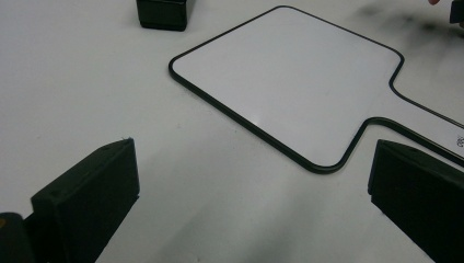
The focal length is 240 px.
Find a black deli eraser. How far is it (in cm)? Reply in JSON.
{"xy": [163, 13], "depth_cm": 23.7}
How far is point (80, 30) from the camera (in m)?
0.237
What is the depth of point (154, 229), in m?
0.125
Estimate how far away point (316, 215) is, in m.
0.138
